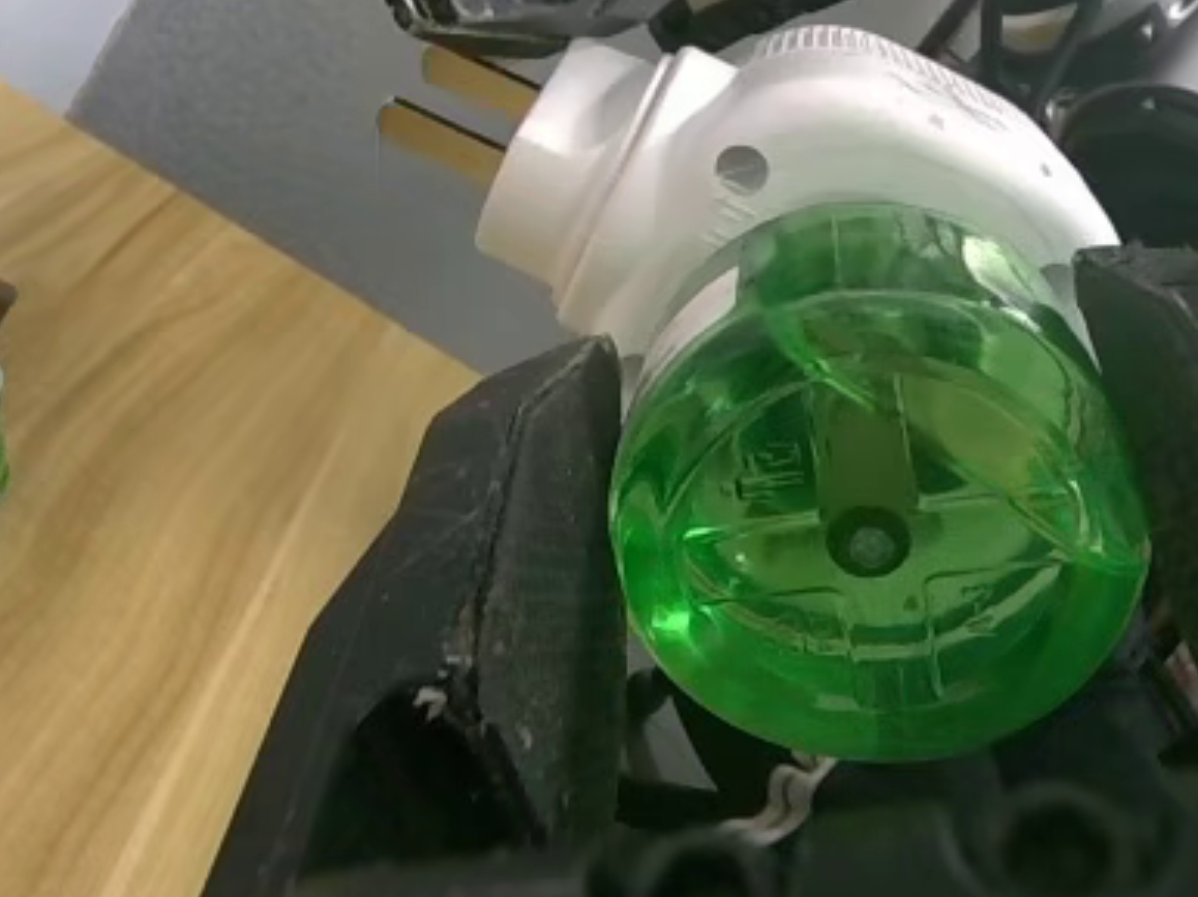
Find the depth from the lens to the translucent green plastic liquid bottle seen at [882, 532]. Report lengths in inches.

3.8

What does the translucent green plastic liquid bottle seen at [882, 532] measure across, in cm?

4.0

